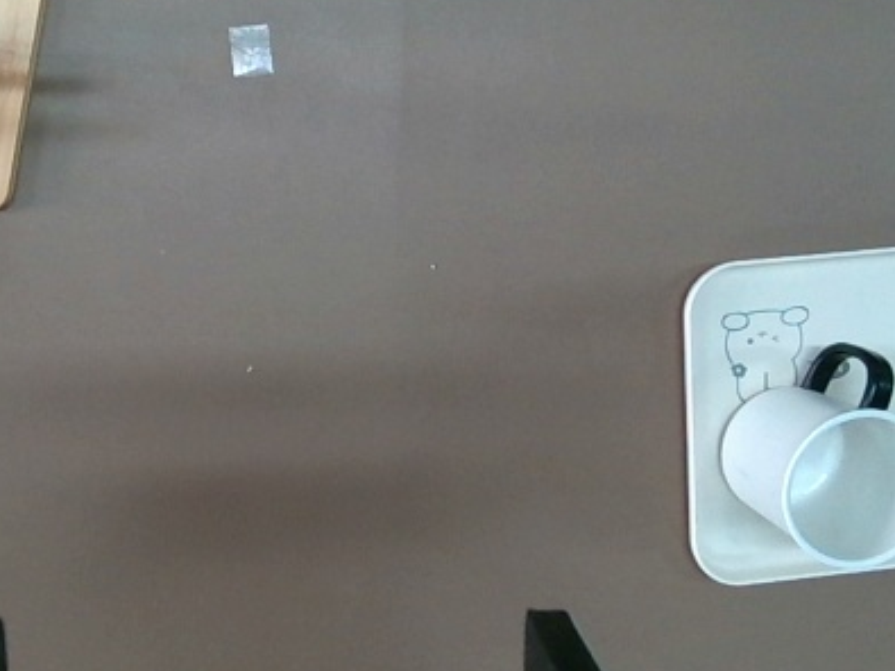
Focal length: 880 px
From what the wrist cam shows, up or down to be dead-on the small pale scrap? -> Aiming the end effector at the small pale scrap requires, in the camera image, a move up.
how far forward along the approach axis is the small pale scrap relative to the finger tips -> In the pointing direction, the distance still to close between the jaws and the small pale scrap is 38 centimetres.
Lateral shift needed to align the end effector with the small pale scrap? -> To line the gripper up with the small pale scrap, it needs to move 3 centimetres to the left.
